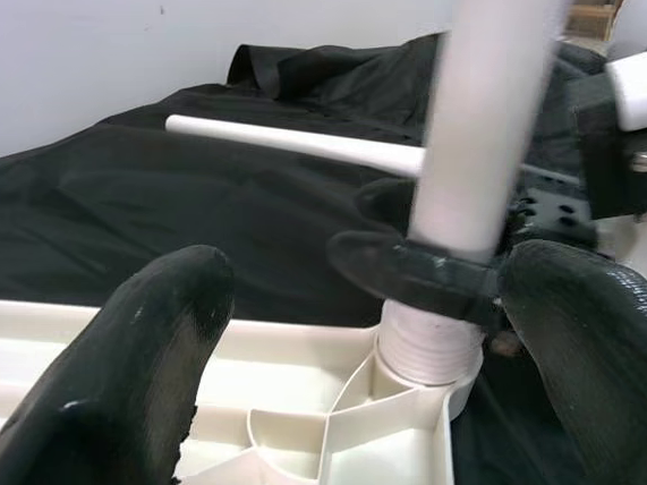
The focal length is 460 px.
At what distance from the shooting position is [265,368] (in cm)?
26.1

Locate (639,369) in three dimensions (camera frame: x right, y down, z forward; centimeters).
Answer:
(4.3, 1.7, 6.1)

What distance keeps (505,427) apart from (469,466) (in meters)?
0.032

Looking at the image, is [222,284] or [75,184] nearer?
[222,284]

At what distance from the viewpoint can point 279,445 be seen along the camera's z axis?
22.0 cm

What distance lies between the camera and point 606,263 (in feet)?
0.242

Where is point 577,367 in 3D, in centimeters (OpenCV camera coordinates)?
(4.2, 2.1, 7.6)

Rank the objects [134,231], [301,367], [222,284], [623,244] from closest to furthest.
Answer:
[222,284] → [623,244] → [301,367] → [134,231]

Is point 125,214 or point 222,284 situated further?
point 125,214

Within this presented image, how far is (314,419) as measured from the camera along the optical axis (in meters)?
0.214

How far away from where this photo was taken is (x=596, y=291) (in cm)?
7.0

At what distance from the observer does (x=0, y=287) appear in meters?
0.348

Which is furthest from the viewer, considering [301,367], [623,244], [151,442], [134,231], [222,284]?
[134,231]

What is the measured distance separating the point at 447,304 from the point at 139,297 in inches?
5.67

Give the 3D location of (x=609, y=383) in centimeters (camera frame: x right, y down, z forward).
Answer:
(4.3, 2.1, 6.8)

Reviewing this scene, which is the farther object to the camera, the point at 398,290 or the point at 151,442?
the point at 398,290

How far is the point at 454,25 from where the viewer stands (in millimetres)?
169

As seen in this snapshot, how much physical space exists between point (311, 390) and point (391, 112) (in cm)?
50.6

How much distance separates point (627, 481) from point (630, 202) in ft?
0.439

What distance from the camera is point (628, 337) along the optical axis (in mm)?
63

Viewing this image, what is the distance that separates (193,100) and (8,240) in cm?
39.7

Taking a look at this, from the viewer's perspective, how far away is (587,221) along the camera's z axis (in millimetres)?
196
